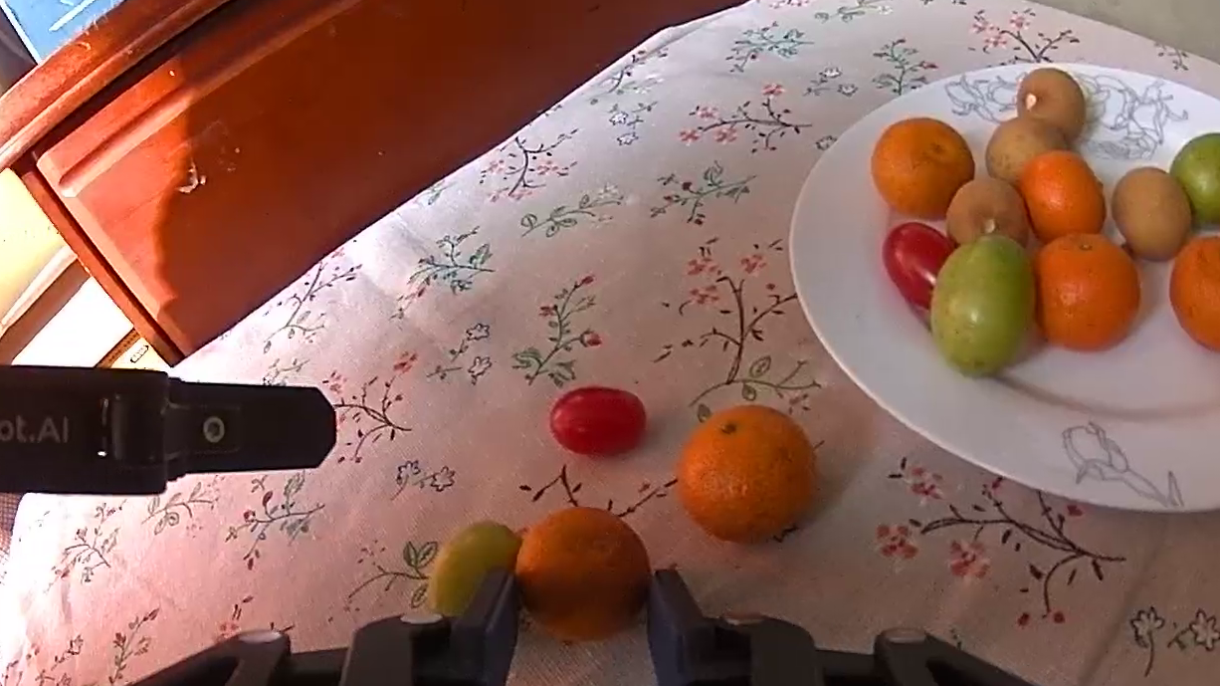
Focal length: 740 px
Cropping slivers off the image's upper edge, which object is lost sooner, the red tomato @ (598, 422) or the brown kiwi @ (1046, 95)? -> the brown kiwi
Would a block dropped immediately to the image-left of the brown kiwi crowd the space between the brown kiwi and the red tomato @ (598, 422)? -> yes
